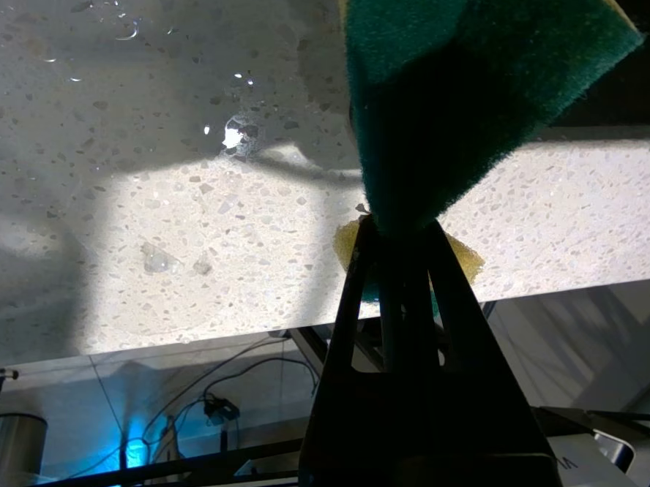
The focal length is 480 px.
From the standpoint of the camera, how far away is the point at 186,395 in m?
1.64

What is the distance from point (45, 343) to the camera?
0.665ft

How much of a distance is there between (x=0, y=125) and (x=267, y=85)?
0.08m

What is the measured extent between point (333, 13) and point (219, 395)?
66.91 inches

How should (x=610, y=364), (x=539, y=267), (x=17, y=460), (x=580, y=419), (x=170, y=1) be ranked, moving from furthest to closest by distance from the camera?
(x=17, y=460)
(x=610, y=364)
(x=580, y=419)
(x=539, y=267)
(x=170, y=1)

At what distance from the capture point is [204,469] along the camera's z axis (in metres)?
0.30

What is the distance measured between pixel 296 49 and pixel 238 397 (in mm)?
1716

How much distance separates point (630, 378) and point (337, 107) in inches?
27.20

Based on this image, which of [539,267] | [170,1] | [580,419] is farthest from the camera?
[580,419]

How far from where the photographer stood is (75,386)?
148.3cm

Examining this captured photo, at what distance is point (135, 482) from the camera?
29.2 cm

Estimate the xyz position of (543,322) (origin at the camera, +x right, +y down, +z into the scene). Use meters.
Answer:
(0.381, 0.138, 0.803)

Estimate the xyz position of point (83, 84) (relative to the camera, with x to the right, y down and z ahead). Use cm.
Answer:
(-6.7, -4.4, 13.6)

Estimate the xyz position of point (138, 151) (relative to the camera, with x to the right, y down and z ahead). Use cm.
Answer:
(-5.8, -2.9, 15.3)

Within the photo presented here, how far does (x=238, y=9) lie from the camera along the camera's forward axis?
131 millimetres

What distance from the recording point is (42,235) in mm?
167

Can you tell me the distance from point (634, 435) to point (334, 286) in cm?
42.1

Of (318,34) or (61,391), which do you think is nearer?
(318,34)

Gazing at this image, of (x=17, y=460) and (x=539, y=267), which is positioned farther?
(x=17, y=460)

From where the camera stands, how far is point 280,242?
192mm

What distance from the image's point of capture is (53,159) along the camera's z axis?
150mm

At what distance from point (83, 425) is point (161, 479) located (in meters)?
1.54
